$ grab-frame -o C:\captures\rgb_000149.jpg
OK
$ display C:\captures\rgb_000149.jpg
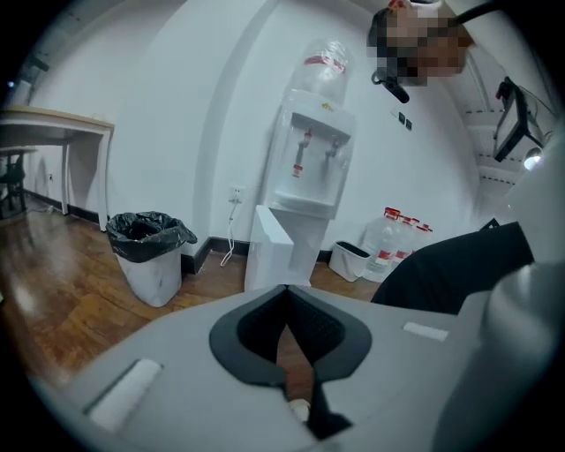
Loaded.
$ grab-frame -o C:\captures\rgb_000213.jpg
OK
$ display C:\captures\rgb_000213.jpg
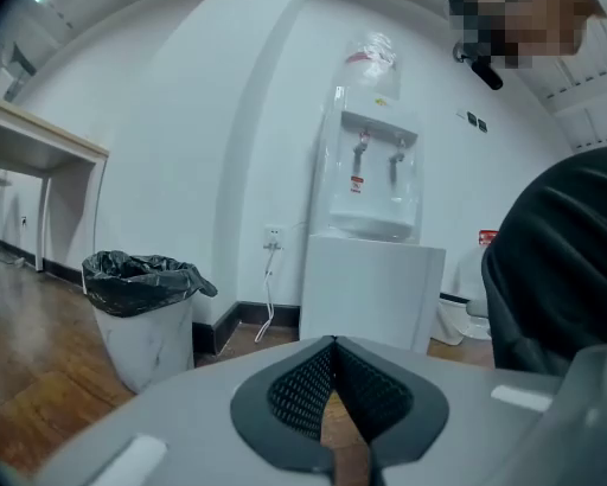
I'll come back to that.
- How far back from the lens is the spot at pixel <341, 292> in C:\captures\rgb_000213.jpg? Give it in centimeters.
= 43.2
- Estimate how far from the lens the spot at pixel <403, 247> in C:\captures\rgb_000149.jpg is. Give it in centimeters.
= 78.3
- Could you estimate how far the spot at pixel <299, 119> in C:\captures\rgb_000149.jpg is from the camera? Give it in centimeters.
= 38.5
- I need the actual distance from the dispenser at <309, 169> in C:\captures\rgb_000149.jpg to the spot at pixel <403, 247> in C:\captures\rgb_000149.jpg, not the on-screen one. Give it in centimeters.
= 92.8
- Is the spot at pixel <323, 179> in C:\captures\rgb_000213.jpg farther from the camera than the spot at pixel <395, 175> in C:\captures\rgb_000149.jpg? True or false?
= false
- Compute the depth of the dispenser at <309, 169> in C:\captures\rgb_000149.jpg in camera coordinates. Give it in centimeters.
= 47.1
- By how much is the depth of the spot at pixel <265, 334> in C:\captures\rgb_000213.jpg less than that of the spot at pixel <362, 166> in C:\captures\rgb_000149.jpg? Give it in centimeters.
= 14.7
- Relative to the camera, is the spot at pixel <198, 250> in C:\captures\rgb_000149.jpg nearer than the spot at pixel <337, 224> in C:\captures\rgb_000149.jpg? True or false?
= true
